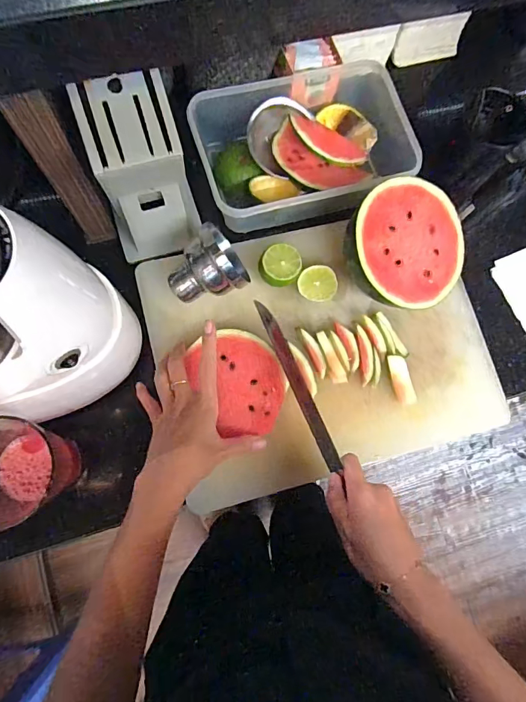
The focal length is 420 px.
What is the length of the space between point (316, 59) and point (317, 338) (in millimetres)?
348

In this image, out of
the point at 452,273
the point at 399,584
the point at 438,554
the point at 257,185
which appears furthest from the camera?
the point at 438,554

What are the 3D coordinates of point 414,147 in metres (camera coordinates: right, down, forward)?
(0.184, -0.246, 0.513)

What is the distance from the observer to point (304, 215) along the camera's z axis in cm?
52.7

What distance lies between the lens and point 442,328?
0.527 m

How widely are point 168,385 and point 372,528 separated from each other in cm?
24.3

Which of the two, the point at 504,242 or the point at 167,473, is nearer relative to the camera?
the point at 167,473

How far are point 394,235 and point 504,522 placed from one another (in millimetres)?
1299

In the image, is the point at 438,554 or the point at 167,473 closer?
the point at 167,473

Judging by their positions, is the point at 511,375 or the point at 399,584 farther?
the point at 511,375

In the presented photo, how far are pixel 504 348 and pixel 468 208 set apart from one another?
0.188 meters

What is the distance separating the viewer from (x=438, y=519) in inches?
53.23

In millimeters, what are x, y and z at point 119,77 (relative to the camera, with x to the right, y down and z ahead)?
(-119, -227, 351)

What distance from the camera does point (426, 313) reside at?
52.4 centimetres

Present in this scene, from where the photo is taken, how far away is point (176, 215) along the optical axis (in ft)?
1.579

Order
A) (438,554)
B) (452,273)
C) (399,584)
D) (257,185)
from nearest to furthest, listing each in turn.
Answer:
(399,584) → (452,273) → (257,185) → (438,554)

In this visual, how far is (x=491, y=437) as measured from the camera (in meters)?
1.407

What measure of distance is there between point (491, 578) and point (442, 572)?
15.1cm

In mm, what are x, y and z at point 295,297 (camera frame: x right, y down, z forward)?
(39, -65, 519)

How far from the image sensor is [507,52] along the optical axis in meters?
0.698

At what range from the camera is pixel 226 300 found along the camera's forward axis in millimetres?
514

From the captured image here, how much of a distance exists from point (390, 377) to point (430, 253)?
14.7cm

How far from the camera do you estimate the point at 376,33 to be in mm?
565
